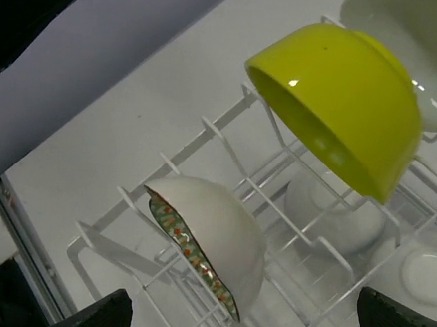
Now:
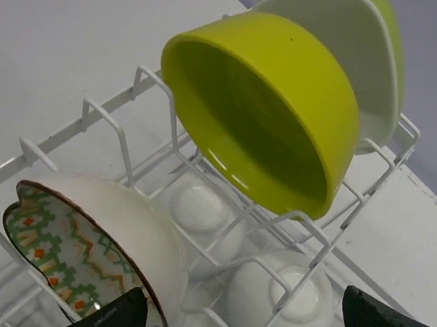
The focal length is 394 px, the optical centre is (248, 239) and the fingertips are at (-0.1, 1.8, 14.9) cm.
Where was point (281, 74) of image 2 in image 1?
[308, 86]
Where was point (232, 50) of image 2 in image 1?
[272, 73]
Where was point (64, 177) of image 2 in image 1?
[174, 181]
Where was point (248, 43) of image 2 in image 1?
[283, 63]
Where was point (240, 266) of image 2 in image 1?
[382, 243]
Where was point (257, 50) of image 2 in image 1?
[289, 68]
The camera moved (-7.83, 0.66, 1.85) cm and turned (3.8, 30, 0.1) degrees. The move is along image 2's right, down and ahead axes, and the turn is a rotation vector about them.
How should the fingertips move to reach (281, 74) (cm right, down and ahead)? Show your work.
In image 1: (308, 86)
Lens distortion: small
Without the rotation = (308, 86) rotated by (-3.8, -30, -0.1) degrees = (95, 108)
Shift in x = 95 - 281 = -186 px
Pixels from centre = 95 - 248 = -153 px
Depth = (focal length * move right - pixels from centre * move ahead) / shift = (394 * (-7.83) - (-153) * 1.85) / (-186) = (-3085.02 - (-283.05)) / (-186) = -2801.97 / (-186) = 15.1 cm
Right of the camera = (x - centre x) * depth / focal length = (281 - 248) * 15.1 / 394 = 1.3 cm
Down from the camera = (y - centre y) * depth / focal length = (74 - 239) * 15.1 / 394 = -6.3 cm
From the fingertips = (right, down, depth) - fingertips = (1.3, -6.3, 15.1) - (-0.1, 1.8, 14.9) = (1.4, -8.1, 0.2) cm
Would closing now pinch that exact spot? no
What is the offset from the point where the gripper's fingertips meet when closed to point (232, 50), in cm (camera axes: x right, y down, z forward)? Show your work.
In image 1: (272, 73)
Lens distortion: small
Without the rotation = (272, 73) rotated by (-3.8, -30, -0.1) degrees = (53, 87)
Shift in x = 53 - 232 = -179 px
Pixels from centre = 53 - 248 = -195 px
Depth = (focal length * move right - pixels from centre * move ahead) / shift = (394 * (-7.83) - (-195) * 1.85) / (-179) = (-3085.02 - (-360.75)) / (-179) = -2724.27 / (-179) = 15.2 cm
Right of the camera = (x - centre x) * depth / focal length = (232 - 248) * 15.2 / 394 = -0.6 cm
Down from the camera = (y - centre y) * depth / focal length = (50 - 239) * 15.2 / 394 = -7.3 cm
From the fingertips = (right, down, depth) - fingertips = (-0.6, -7.3, 15.2) - (-0.1, 1.8, 14.9) = (-0.5, -9.1, 0.3) cm
Would closing now pinch that exact spot? no
